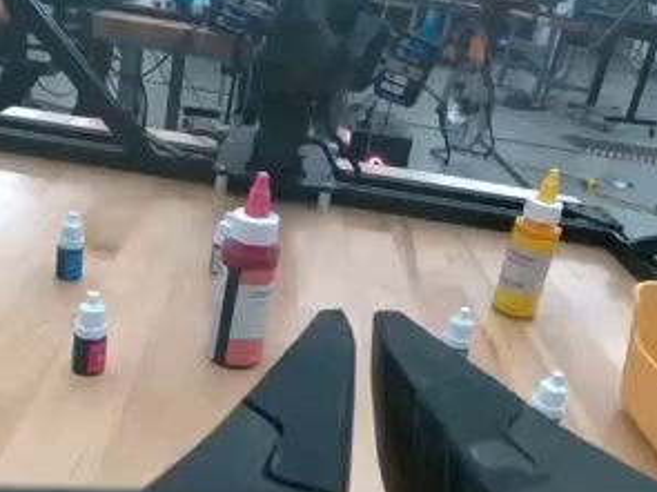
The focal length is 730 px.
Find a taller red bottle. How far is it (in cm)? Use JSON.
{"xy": [250, 243], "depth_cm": 41.8}
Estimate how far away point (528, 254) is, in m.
0.56
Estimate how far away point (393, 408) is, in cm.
9.1
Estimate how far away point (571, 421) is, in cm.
44.9
